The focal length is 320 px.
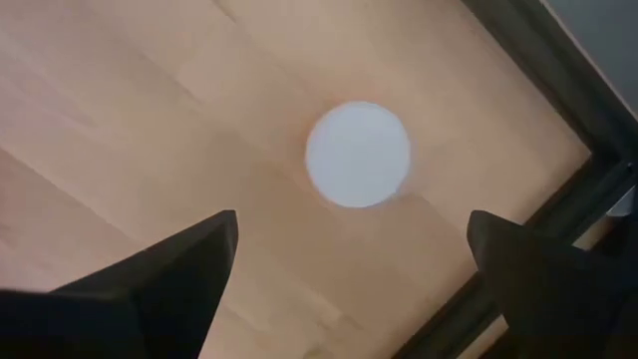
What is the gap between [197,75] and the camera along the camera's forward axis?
183 mm

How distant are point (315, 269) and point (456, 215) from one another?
0.10 metres

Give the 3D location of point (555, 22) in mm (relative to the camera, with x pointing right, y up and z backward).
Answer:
(135, 88, -180)

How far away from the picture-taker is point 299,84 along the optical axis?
189mm

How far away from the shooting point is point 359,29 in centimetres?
18.7

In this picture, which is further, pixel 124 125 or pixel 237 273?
pixel 237 273

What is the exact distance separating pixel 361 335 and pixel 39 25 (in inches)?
10.51

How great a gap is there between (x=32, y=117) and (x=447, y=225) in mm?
257

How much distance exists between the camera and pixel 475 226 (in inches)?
4.01

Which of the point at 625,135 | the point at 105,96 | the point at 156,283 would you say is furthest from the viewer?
the point at 625,135

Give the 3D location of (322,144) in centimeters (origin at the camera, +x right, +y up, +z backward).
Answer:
(0.2, 1.4, -13.6)

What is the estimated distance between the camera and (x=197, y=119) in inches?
7.37

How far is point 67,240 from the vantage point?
19.2 cm

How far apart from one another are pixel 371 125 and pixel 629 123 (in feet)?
0.60

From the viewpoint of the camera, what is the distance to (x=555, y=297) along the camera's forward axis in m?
0.07

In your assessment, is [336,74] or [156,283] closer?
[156,283]

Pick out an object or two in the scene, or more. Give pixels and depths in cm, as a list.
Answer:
- sixth (358, 155): 13.8 cm

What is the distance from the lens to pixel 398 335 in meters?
0.23
